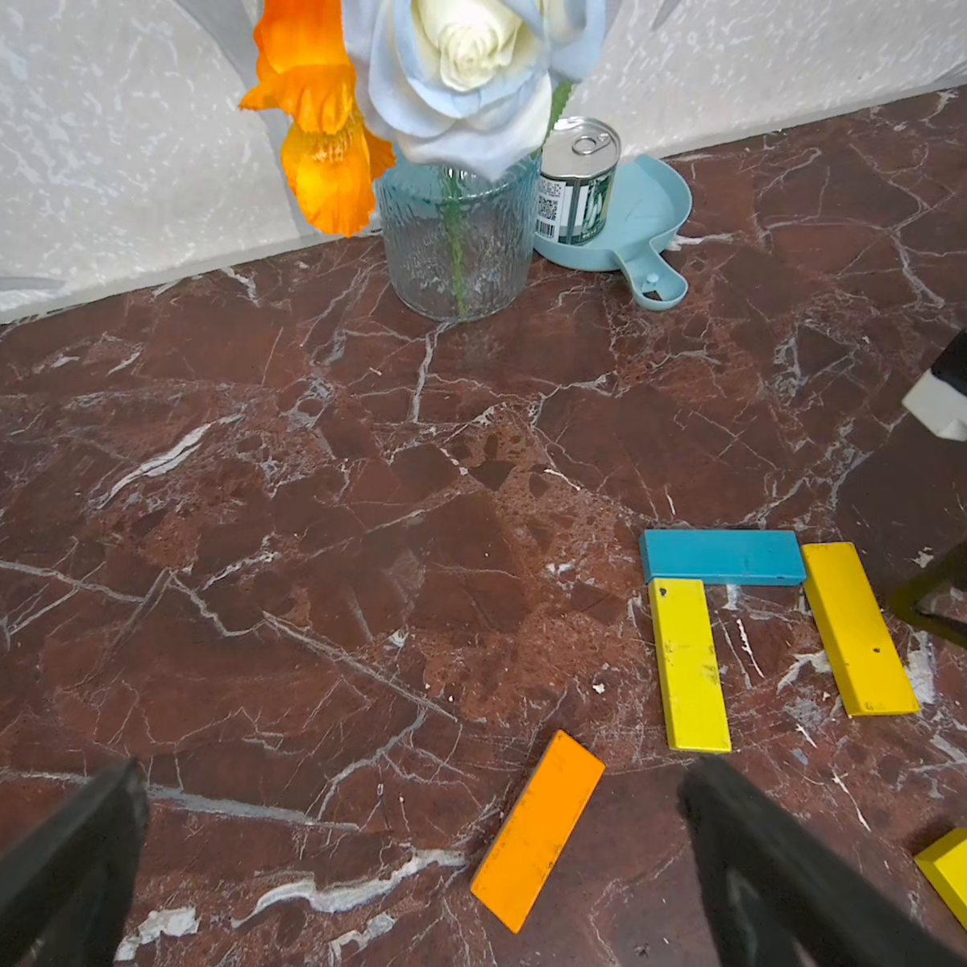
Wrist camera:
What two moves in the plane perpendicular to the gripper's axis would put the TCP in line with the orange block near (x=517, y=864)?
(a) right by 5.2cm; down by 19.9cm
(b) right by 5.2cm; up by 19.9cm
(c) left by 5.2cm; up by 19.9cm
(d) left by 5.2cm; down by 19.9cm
a
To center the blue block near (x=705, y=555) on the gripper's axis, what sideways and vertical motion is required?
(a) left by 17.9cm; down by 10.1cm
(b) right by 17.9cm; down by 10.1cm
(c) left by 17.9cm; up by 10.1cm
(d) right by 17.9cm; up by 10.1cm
b
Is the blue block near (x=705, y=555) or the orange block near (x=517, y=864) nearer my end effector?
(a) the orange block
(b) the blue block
a
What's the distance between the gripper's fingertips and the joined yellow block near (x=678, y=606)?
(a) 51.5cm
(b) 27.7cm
b
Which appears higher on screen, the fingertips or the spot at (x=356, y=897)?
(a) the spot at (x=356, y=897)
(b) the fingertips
b
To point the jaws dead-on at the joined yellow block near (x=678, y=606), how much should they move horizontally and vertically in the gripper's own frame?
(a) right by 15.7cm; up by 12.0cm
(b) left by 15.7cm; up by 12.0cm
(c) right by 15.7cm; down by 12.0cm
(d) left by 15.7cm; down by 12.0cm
c
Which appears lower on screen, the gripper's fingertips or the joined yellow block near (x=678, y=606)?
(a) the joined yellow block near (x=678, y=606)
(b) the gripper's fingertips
b
